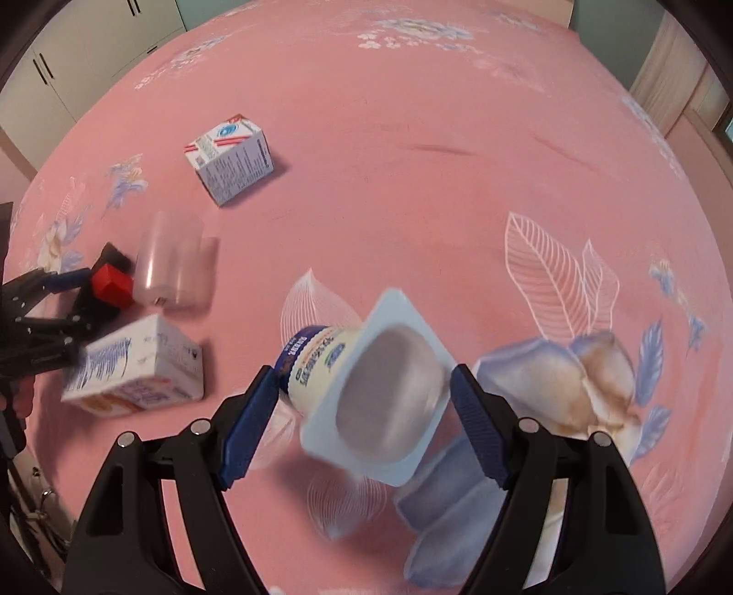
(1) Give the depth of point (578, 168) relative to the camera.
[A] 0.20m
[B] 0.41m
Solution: A
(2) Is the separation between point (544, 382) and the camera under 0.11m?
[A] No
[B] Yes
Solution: A
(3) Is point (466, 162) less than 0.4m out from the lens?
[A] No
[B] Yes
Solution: B
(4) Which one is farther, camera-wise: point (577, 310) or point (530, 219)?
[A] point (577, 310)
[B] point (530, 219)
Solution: B
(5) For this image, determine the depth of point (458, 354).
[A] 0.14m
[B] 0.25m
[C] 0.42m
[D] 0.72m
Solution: A
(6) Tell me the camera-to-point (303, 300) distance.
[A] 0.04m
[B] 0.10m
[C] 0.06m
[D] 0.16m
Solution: D
